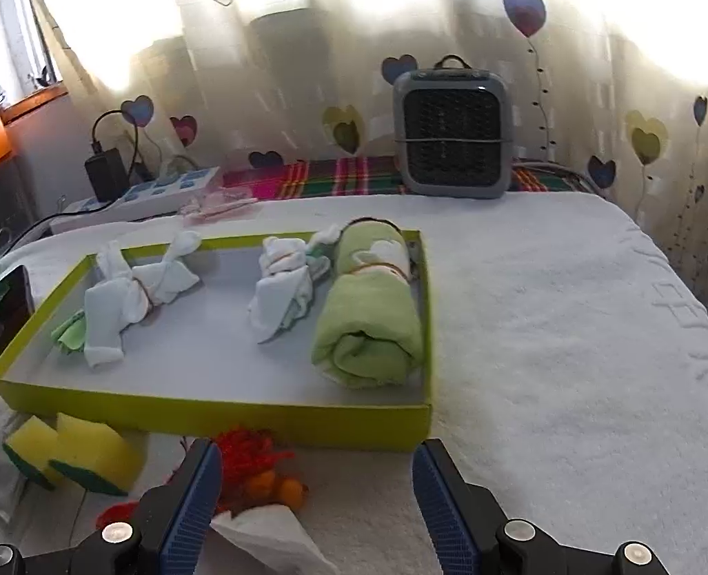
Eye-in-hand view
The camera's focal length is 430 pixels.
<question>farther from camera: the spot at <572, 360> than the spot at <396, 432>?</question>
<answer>Yes.</answer>
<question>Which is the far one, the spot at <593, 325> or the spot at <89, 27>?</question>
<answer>The spot at <89, 27>.</answer>
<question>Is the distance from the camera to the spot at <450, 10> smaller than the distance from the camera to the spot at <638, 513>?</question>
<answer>No.</answer>
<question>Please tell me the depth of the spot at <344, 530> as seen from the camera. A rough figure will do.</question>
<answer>Approximately 0.16 metres.</answer>
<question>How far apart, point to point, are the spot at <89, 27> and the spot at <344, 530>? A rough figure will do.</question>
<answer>Approximately 0.63 metres.</answer>
